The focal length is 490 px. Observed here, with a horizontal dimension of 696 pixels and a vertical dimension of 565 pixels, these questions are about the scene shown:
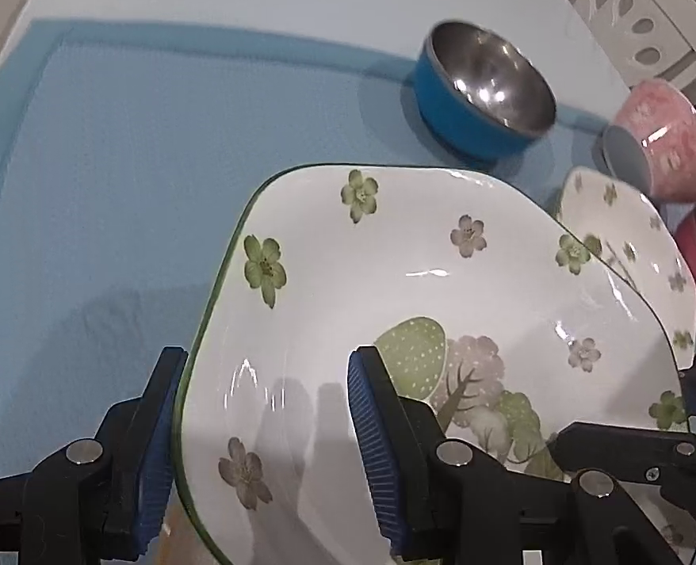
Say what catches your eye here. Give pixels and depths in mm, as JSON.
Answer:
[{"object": "blue steel bowl", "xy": [487, 95], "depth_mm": 378}, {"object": "blue mat", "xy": [83, 198], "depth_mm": 236}, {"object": "smaller flowered plate", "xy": [630, 246], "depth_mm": 392}, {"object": "pink bowl", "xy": [662, 135], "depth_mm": 368}]

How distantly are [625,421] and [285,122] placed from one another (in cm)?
26.1

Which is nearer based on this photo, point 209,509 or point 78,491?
point 78,491

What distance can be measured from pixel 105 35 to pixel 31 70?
0.207 ft

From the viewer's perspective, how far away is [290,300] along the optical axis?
0.137 m

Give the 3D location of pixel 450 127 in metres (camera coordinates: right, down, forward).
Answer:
(0.077, -0.110, 0.334)

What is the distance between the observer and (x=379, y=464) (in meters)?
0.093

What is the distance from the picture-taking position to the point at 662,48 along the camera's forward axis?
0.647m

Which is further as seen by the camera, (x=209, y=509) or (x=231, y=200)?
(x=231, y=200)

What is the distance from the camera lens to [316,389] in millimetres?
138

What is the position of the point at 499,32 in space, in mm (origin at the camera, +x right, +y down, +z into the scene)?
(188, -282, 494)

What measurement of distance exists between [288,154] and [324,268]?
0.539ft

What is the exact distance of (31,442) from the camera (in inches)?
7.02

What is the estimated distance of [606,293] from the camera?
190 millimetres

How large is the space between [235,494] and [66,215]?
0.658 ft

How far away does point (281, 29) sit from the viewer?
357 mm

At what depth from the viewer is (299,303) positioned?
14.0cm

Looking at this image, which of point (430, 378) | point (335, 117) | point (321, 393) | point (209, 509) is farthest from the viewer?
point (335, 117)
